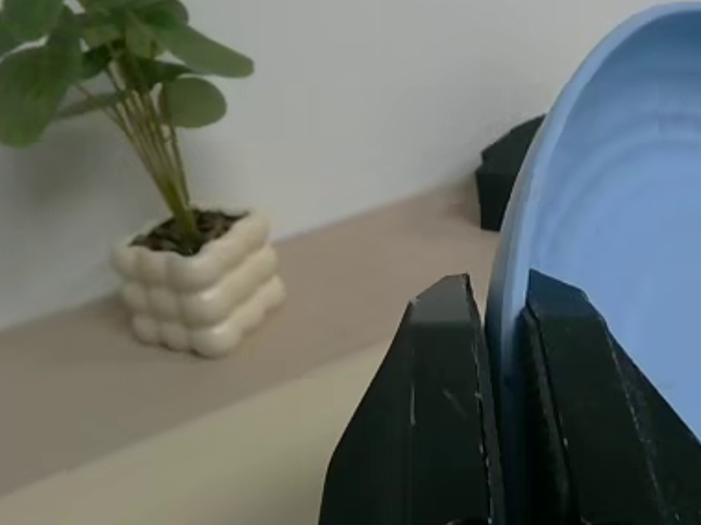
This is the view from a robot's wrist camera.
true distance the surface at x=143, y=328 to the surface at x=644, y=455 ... 524 mm
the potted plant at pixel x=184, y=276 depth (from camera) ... 507 mm
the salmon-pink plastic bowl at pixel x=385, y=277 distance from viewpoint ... No salmon-pink plastic bowl in view
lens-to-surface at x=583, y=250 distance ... 129 mm
